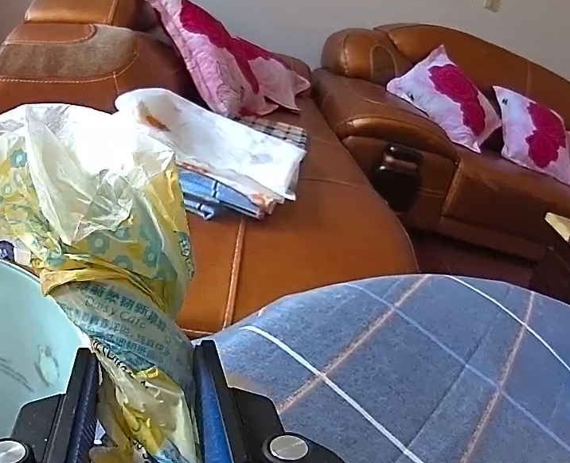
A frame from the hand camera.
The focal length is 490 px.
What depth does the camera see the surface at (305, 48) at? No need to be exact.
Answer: Around 252 cm
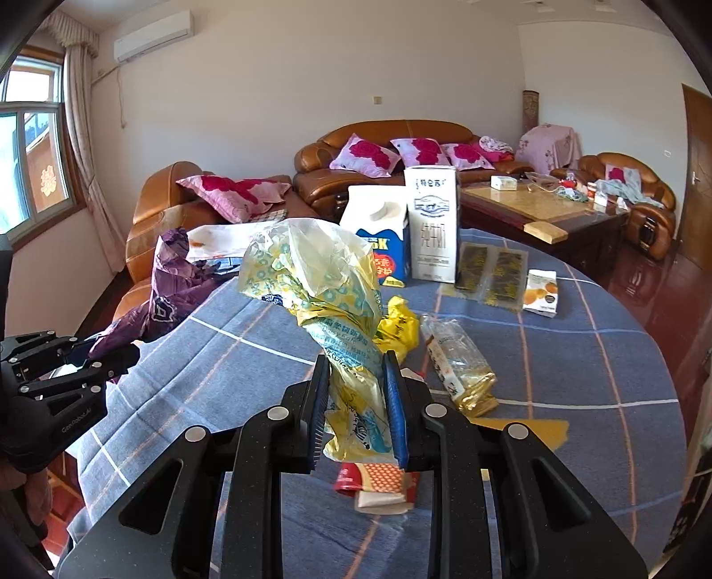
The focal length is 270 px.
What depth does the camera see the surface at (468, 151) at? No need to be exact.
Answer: Around 225 cm
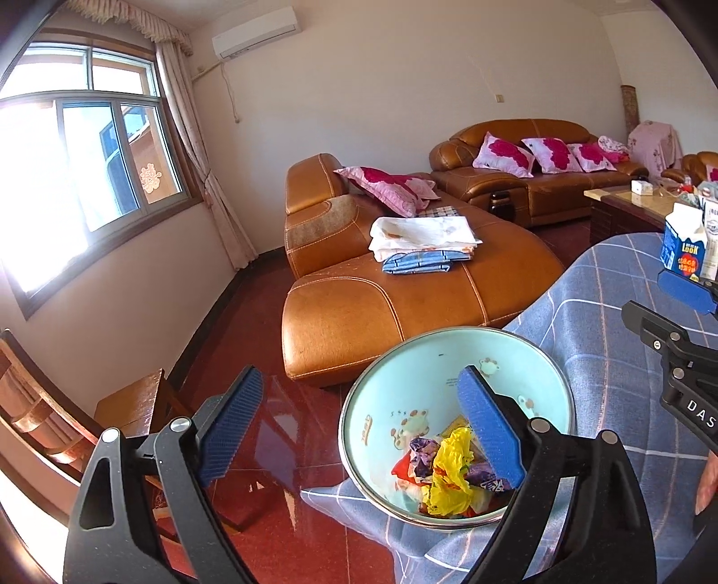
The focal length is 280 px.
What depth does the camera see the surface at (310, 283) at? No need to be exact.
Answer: Around 102 cm
